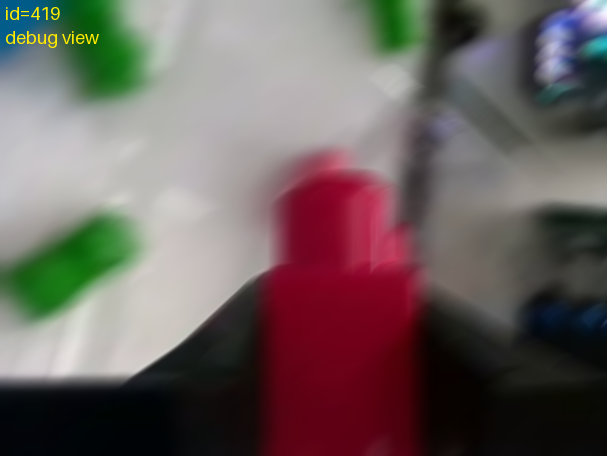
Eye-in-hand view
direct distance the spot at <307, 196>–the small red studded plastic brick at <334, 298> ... 0.9in
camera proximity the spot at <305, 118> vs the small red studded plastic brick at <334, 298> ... the small red studded plastic brick at <334, 298>
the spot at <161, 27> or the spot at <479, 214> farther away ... the spot at <479, 214>
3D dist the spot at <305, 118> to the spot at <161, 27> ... 5.1in
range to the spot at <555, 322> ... 93.6in
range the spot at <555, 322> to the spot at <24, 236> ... 107.5in
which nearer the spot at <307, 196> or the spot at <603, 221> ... the spot at <307, 196>
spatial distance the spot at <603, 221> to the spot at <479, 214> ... 38.4in
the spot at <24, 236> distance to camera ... 8.2in
